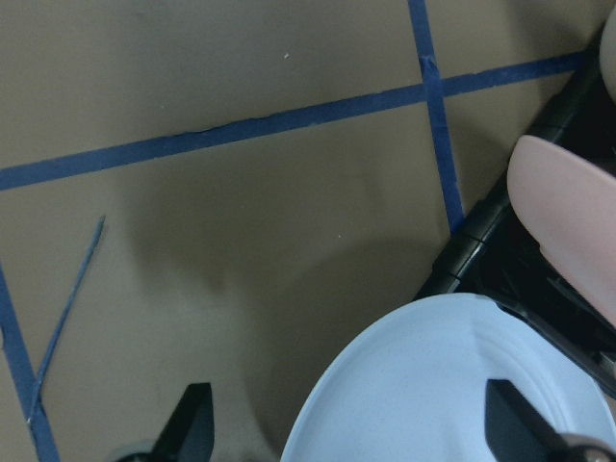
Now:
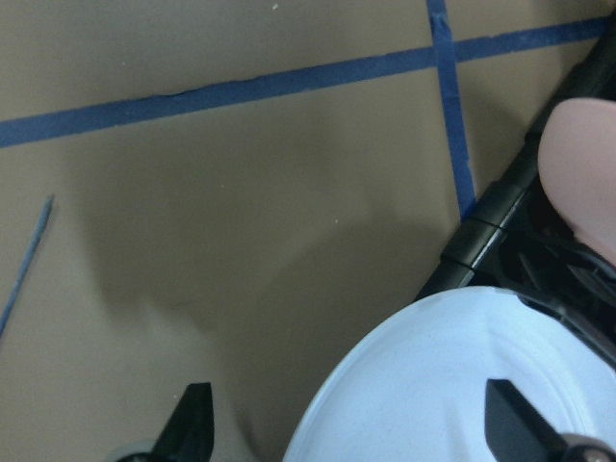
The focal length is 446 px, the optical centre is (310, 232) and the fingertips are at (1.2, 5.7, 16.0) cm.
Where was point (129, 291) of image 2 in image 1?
[165, 295]
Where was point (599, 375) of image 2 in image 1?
[575, 377]
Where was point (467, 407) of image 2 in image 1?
[456, 403]
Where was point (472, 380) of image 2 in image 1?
[459, 377]
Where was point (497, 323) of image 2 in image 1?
[480, 326]
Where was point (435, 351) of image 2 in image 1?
[425, 350]
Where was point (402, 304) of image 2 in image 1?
[395, 307]
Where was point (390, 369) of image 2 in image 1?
[385, 366]
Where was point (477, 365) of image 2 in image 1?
[464, 363]
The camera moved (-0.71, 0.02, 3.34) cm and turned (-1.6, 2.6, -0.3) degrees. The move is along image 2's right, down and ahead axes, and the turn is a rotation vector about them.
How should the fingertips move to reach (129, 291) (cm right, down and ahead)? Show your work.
Same point in image 1: (165, 295)
Lens distortion: small, but there's too little parallax to triangulate reliably
Depth ≈ 19.1 cm
Right of the camera = (x - centre x) * depth / focal length = (129 - 310) * 19.1 / 446 = -7.8 cm
Down from the camera = (y - centre y) * depth / focal length = (291 - 232) * 19.1 / 446 = 2.5 cm
Offset = (right, down, depth) - fingertips = (-7.8, 2.5, 19.1) - (1.2, 5.7, 16.0) = (-9.0, -3.2, 3.1) cm
Is that point where the fingertips would close? no
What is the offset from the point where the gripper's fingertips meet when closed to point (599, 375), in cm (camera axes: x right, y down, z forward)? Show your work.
Same point in image 1: (575, 377)
Lens distortion: small
Corrected for the turn = (575, 377) rotated by (1.6, -2.6, 0.3) degrees = (546, 361)
Shift in x = 546 - 599 = -53 px
Pixels from centre = 546 - 310 = 236 px
Depth = (focal length * move right - pixels from centre * move ahead) / shift = (446 * (-0.71) - 236 * 3.34) / (-53) = (-316.66 - 788.24) / (-53) = -1104.9 / (-53) = 20.8 cm
Right of the camera = (x - centre x) * depth / focal length = (599 - 310) * 20.8 / 446 = 13.5 cm
Down from the camera = (y - centre y) * depth / focal length = (375 - 232) * 20.8 / 446 = 6.7 cm
Offset = (right, down, depth) - fingertips = (13.5, 6.7, 20.8) - (1.2, 5.7, 16.0) = (12.3, 1.0, 4.8) cm
Is that point where the fingertips would close? no
